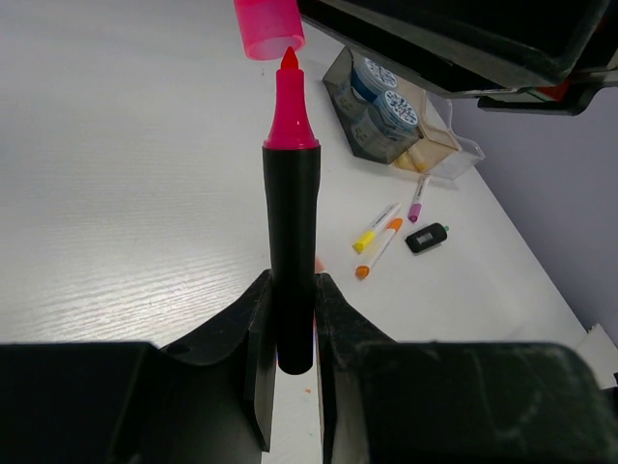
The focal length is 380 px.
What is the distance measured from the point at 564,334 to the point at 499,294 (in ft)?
0.519

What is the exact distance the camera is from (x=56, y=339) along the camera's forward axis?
213 millimetres

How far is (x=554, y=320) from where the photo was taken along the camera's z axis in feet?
1.966

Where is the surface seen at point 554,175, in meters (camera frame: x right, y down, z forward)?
(0.455, -0.116, 0.700)

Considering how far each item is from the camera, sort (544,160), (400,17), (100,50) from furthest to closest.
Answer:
(544,160)
(100,50)
(400,17)

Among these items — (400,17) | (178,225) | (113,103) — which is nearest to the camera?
(400,17)

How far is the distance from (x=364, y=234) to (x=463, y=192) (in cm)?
31.4

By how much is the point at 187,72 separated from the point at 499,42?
1.279ft

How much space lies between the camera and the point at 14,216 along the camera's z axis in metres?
0.233

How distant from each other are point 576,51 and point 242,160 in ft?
1.079

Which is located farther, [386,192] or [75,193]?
[386,192]

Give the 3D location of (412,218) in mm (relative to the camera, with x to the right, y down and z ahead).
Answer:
(134, -25, 500)

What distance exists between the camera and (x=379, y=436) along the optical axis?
0.030 metres

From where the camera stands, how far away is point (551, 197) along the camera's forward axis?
0.708 metres

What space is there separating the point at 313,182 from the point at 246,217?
0.794ft

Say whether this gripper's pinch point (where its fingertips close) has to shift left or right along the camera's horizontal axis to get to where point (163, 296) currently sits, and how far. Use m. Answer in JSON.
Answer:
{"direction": "left", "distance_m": 0.097}

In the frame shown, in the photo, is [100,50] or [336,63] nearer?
[100,50]

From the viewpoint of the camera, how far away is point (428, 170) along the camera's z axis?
589 millimetres

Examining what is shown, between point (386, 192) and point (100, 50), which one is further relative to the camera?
point (386, 192)

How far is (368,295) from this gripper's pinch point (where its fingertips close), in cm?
24.3

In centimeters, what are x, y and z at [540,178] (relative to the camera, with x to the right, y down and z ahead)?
(43.8, -11.3, 71.8)

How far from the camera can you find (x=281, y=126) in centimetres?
10.4

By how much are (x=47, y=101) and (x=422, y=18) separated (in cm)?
31.2

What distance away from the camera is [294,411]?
26.8 cm

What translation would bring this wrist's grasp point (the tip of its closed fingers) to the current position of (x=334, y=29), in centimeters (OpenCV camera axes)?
(1.3, -7.9, -3.7)

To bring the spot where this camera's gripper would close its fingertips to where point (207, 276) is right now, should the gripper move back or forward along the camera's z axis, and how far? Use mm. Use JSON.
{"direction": "forward", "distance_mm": 138}

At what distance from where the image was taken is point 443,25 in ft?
0.258
